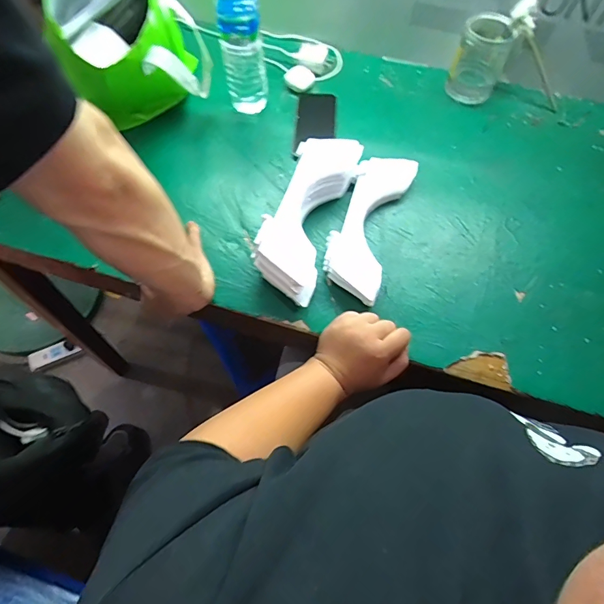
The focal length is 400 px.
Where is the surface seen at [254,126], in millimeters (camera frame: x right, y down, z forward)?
(-81, -302, 693)

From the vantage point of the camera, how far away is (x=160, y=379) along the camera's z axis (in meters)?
1.255

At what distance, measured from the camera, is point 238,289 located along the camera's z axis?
1.796 ft

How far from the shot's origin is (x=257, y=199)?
2.035 feet

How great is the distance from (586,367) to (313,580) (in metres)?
0.510

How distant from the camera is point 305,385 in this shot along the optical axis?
47.6 cm

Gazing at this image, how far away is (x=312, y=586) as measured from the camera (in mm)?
155

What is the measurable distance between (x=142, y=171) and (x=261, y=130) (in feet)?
1.339

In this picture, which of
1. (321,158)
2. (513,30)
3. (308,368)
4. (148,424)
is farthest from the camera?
(148,424)

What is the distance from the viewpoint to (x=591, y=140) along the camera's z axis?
69.8cm

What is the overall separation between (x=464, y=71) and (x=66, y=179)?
0.723 m

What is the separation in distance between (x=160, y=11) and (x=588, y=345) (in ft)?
2.457

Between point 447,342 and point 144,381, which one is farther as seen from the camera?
point 144,381

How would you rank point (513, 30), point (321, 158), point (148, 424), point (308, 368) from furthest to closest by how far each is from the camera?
point (148, 424), point (513, 30), point (321, 158), point (308, 368)

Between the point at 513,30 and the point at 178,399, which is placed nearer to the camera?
the point at 513,30

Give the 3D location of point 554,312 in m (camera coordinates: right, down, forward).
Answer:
(0.344, 0.015, 0.548)

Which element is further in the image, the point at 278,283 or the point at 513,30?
the point at 513,30

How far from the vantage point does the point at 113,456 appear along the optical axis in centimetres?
106.0

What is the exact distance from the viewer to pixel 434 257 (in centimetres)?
58.4

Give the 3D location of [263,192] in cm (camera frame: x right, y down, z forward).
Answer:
(-5.9, -17.0, 62.6)

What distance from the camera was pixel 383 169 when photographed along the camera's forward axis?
60.8 centimetres

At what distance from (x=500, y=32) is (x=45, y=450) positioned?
0.914 metres

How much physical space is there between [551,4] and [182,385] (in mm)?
1214
